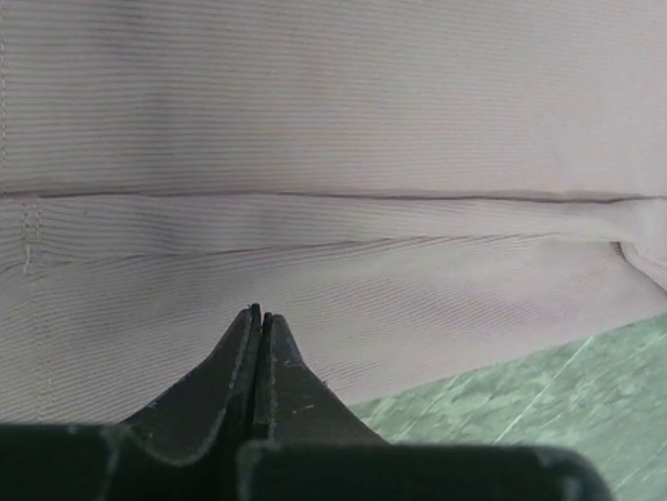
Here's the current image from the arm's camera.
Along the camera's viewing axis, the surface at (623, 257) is 28.8 cm out.
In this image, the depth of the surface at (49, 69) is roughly 12.1 cm.
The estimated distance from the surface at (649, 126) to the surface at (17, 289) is 23.6 cm.
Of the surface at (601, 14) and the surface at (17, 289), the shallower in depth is the surface at (17, 289).
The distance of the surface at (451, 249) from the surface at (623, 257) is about 11.4 cm.
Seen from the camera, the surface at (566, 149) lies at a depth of 22.6 cm.
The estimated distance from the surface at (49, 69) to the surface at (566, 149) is 17.8 cm.
